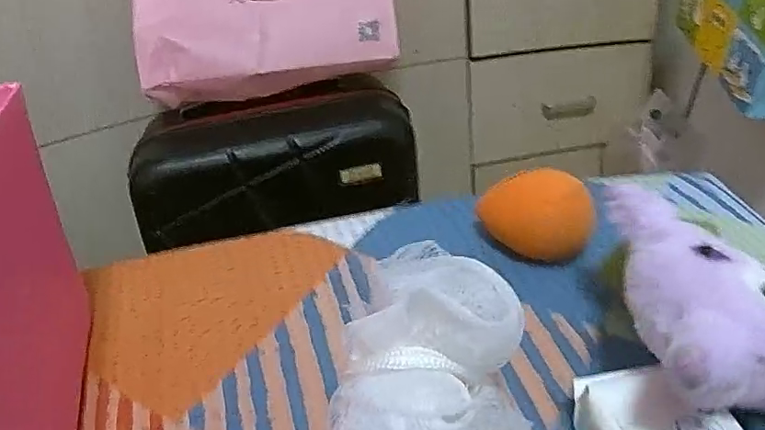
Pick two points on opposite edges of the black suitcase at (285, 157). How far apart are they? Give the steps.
Real size ≈ 34.9 cm
Opposite edges: (127, 188), (414, 133)
Size in the image = sqrt((414 - 127)^2 + (188 - 133)^2) = 292 px
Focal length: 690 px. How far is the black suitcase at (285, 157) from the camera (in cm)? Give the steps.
Distance from the camera = focal length * real size / size in the image = 690 * 34.9 / 292 = 82.5 cm
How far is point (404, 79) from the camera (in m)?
0.988
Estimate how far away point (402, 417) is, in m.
0.165
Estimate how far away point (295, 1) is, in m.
0.746
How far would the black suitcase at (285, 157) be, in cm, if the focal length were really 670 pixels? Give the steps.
Distance from the camera = focal length * real size / size in the image = 670 * 34.9 / 292 = 80.1 cm
